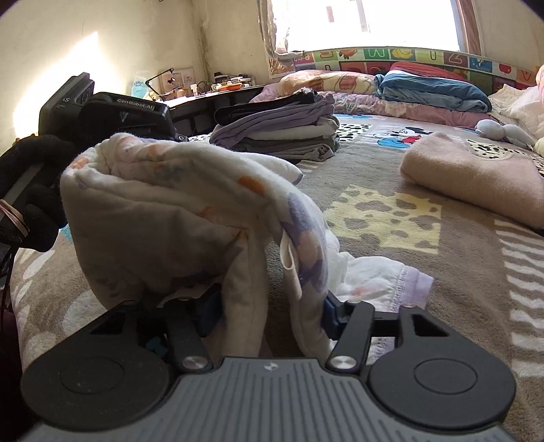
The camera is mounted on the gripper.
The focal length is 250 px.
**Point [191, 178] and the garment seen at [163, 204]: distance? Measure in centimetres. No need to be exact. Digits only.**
2

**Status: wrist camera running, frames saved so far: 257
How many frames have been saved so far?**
257 frames

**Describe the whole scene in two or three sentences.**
A crumpled white cloth with faint coloured patches is bunched up near black gripper jaws, above a bed with a patterned grey sheet. A stack of folded fabric and a pale folded item lie further back on the bed, with more bedding at the far end. Behind the bed are a bright window and a cluttered surface against the wall.

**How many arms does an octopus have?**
Eight arms

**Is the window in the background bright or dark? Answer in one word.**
Bright

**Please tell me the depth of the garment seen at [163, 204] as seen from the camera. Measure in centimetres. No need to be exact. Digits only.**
11

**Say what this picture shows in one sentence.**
It shows a close view of a crumpled white cloth by a black gripper over a bed, with folded fabrics and bedding behind it.

